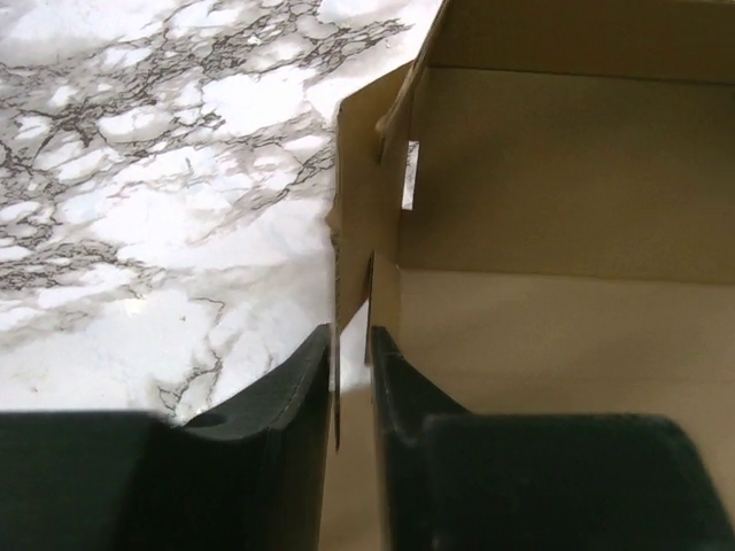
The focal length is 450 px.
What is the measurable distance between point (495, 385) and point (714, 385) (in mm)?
96

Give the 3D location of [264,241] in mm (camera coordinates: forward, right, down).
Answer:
(224, -53, -20)

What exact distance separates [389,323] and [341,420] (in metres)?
0.048

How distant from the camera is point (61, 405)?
20.1 cm

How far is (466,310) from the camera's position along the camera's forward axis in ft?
0.679

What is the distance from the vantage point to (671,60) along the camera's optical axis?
149mm

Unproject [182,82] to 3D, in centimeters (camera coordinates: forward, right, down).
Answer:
(25.4, -10.7, -11.3)

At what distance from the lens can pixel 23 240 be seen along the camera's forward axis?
0.739ft

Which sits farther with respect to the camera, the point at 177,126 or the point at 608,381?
the point at 177,126

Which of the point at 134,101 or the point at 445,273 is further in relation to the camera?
the point at 134,101

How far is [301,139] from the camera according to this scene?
0.242 meters

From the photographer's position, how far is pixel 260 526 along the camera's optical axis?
2.42 inches

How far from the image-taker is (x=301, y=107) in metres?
0.248

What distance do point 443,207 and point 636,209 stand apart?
0.082m

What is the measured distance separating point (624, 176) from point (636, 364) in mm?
84

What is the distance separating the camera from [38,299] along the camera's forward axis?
0.216m

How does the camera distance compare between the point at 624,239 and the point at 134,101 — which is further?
the point at 134,101
